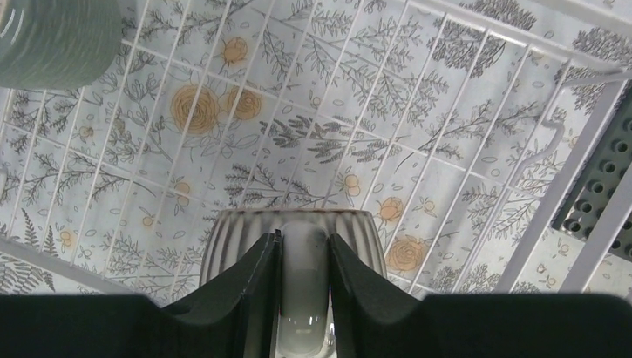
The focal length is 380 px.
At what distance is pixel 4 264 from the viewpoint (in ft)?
1.078

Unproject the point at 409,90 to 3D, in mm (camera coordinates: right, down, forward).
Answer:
(70, -67, 285)

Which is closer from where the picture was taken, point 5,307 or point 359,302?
point 5,307

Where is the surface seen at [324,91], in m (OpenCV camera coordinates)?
(0.007, -0.067, 0.289)

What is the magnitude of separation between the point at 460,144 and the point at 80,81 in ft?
0.883

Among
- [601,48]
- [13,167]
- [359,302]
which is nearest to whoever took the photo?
[359,302]

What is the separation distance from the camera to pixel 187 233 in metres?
0.312

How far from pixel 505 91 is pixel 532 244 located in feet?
0.373

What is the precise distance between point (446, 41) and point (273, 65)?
130 mm

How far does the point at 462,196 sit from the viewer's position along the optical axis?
11.54 inches

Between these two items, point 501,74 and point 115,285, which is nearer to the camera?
point 501,74

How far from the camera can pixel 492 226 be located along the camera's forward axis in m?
0.295

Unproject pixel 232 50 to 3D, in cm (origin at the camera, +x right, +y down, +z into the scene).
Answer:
(-6.4, -9.9, 29.0)

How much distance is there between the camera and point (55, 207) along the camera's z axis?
1.041ft

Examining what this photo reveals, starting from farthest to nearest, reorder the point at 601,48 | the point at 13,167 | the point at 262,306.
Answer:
the point at 13,167 → the point at 601,48 → the point at 262,306

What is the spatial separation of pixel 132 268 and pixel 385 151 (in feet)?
0.779

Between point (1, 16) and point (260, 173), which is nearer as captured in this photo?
point (1, 16)

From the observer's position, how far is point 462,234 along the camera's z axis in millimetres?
297

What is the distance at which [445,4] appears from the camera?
0.268 metres

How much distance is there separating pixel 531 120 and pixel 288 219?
0.714 ft

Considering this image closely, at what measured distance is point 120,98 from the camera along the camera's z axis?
30.0 centimetres

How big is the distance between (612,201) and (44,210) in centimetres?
40.7

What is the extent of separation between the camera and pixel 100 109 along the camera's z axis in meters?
0.303
